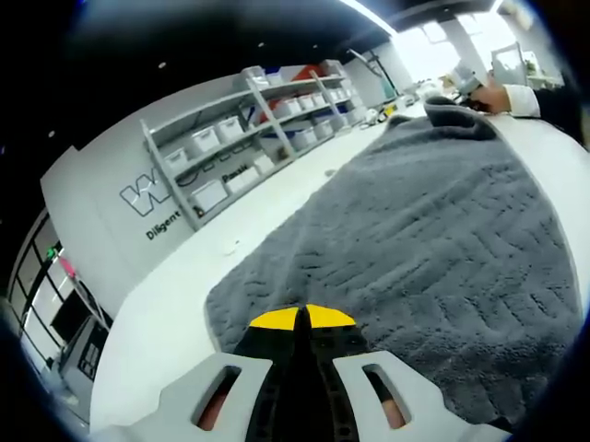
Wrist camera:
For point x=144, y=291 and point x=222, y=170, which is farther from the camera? Point x=222, y=170.
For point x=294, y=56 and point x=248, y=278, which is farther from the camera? Point x=294, y=56.
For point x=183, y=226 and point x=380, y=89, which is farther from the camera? Point x=380, y=89.
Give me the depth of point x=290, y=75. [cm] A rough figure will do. 350 centimeters.
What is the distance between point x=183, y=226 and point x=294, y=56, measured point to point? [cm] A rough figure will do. 399 centimeters.
